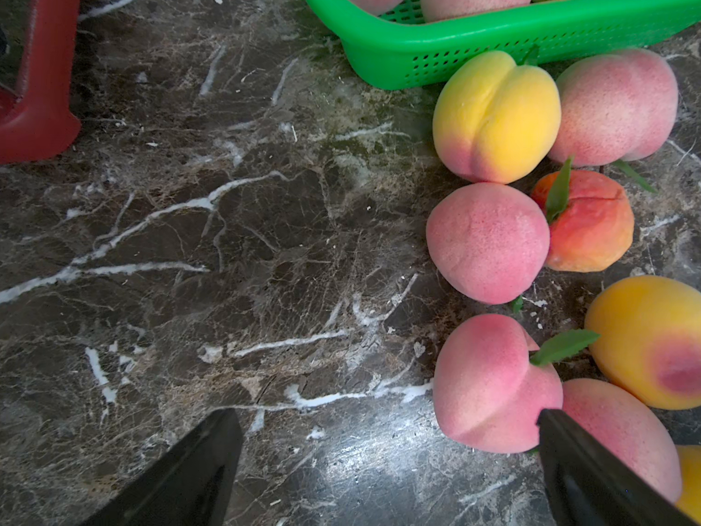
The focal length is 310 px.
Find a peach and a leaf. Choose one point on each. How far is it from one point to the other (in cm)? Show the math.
Peach: pixel (662, 353), depth ≈ 18.8 cm
Leaf: pixel (567, 344), depth ≈ 18.1 cm
Difference in the image plane ≈ 6.2 cm
Depth difference = 18.8 - 18.1 = 0.7 cm
Total distance = sqrt(difference in the image plane^2 + depth difference^2) = sqrt(6.2^2 + 0.7^2) = 6.2 cm
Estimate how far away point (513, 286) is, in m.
0.192
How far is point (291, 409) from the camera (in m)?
0.224
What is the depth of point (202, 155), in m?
0.236
